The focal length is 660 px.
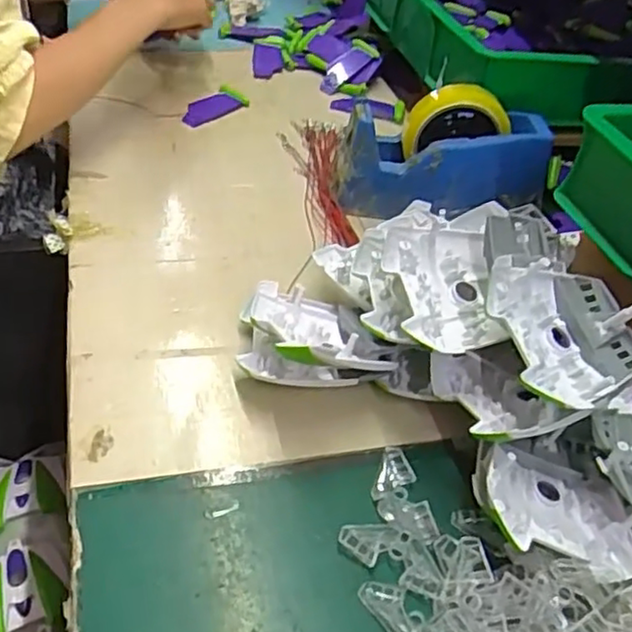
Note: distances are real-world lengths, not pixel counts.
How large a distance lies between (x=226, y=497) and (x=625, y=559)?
0.778 ft

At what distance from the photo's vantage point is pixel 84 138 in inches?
26.95

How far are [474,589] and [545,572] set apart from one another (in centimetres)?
4.1

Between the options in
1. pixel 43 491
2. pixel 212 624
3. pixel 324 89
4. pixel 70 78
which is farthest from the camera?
pixel 324 89

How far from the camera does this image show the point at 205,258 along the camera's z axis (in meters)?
0.578

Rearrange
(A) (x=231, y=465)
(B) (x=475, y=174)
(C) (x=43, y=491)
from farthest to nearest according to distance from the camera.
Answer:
(C) (x=43, y=491) > (B) (x=475, y=174) > (A) (x=231, y=465)

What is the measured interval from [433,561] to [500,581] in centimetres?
4.0

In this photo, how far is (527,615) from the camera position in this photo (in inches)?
14.36

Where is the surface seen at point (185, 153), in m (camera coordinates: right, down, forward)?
(-0.139, -0.173, 0.709)

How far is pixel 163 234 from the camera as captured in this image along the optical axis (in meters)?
0.591

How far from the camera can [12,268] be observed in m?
0.645

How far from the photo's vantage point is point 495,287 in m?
0.417

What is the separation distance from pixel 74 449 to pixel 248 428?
11.3 cm

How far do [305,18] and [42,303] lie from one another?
1.956ft

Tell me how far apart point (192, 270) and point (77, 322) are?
10.7 cm

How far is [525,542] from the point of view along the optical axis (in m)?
0.379

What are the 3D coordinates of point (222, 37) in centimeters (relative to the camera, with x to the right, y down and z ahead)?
(-13.1, -38.8, 92.8)

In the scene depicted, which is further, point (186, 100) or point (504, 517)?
point (186, 100)

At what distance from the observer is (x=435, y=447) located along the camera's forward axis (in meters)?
0.464

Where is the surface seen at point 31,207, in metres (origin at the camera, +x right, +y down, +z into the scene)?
(-0.339, -0.130, 0.791)

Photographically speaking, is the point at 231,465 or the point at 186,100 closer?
the point at 231,465

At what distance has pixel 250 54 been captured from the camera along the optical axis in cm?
88.9

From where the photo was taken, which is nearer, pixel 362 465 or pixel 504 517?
pixel 504 517
